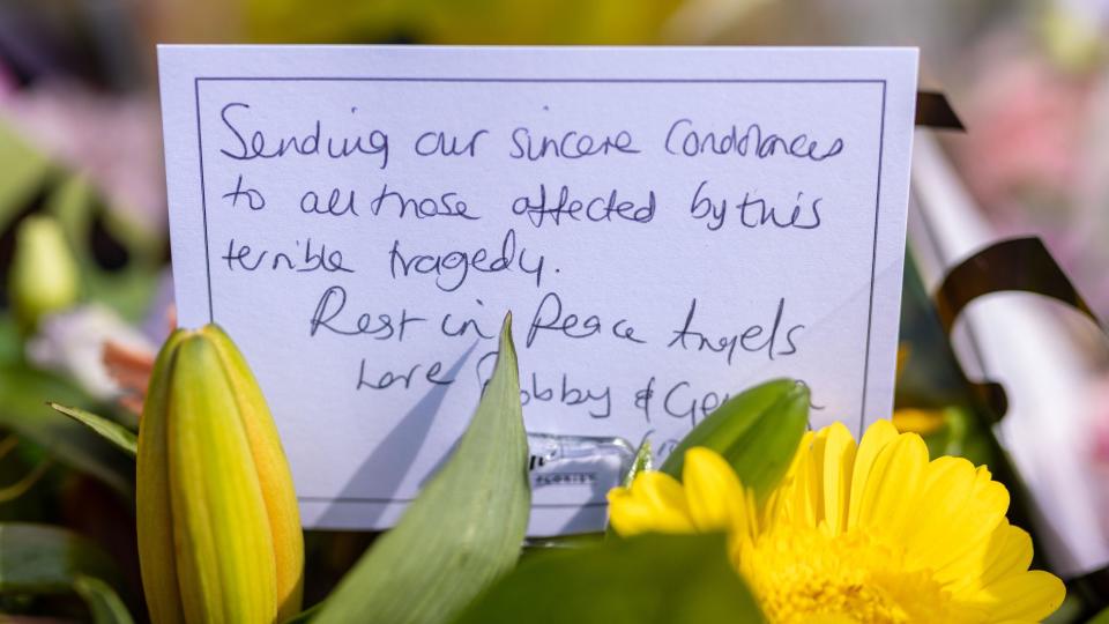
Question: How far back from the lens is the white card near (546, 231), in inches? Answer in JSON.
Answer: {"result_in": 8.0}

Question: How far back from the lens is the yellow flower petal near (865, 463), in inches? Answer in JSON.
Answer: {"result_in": 7.1}

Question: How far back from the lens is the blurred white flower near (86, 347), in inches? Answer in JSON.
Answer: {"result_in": 10.7}

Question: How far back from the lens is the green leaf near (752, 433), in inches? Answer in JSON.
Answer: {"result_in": 7.1}

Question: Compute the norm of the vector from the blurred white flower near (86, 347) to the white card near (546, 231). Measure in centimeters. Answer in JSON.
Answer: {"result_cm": 11.1}

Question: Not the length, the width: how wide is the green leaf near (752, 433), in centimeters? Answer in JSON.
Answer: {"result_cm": 1.2}

